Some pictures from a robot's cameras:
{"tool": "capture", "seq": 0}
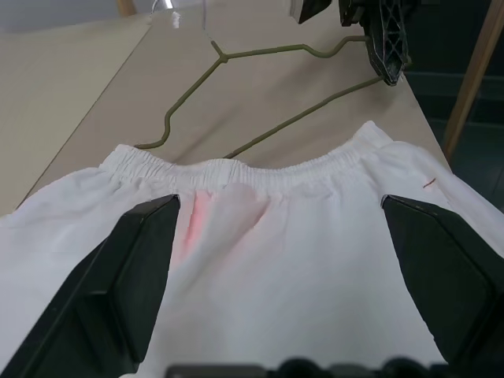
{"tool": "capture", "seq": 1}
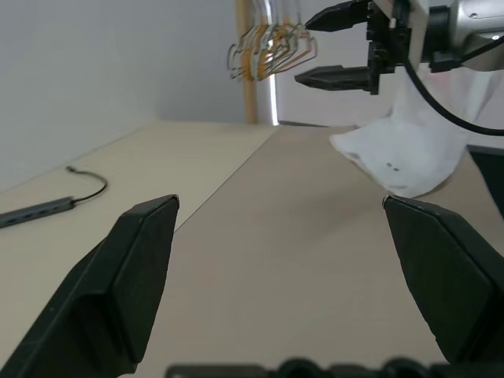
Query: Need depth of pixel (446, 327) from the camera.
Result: about 7.3 cm
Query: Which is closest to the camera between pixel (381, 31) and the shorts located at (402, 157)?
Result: pixel (381, 31)
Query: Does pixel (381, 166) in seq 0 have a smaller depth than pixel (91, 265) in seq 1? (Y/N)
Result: N
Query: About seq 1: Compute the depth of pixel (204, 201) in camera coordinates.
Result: about 47.3 cm
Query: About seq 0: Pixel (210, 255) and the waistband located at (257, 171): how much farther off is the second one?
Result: about 5.1 cm
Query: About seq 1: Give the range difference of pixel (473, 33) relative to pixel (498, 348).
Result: about 19.3 cm
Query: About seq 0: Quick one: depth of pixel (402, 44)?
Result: about 26.0 cm
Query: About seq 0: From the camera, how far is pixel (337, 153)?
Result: about 24.8 cm
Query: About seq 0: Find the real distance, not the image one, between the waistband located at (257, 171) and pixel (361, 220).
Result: about 8.8 cm
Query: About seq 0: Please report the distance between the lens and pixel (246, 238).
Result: about 20.4 cm
